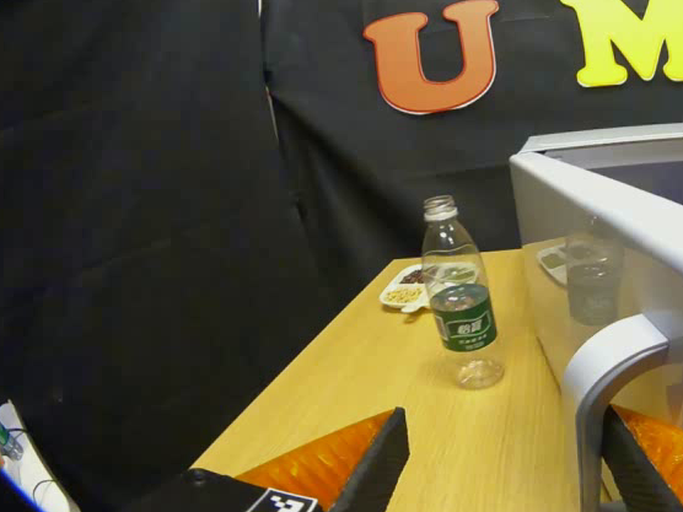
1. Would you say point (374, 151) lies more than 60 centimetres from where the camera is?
Yes
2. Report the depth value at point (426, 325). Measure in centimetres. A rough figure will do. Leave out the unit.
53
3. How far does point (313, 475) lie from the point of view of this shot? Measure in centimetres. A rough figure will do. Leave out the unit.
10
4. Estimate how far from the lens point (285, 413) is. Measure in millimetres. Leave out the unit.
432
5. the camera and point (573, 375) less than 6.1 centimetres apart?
No
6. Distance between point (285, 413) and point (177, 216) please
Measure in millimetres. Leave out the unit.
540
